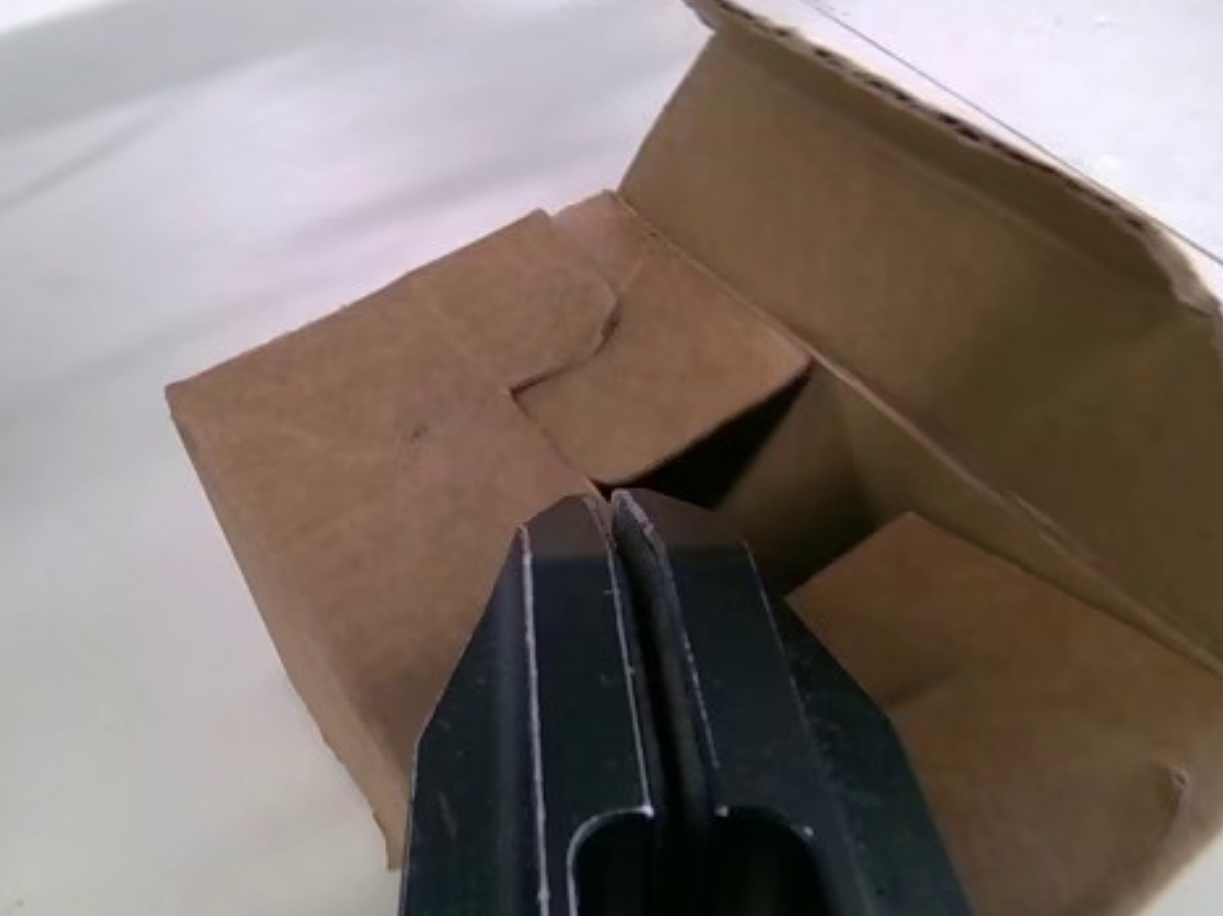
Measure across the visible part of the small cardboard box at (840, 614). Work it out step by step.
Physical size ≈ 9.9 cm
Opposite edges: (485, 240), (1125, 914)
Size in the image = √((1125 - 485)² + (914 - 240)²) = 929 px
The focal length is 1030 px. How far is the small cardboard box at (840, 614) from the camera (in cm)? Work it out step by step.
Distance = focal length × physical size / size in the image = 1030 × 9.9 / 929 = 11.0 cm
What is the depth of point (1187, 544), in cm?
8.8
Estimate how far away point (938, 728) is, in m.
0.09
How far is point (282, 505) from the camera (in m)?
0.11
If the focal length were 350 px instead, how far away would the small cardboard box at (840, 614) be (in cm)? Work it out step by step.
Distance = focal length × physical size / size in the image = 350 × 9.9 / 929 = 3.7 cm
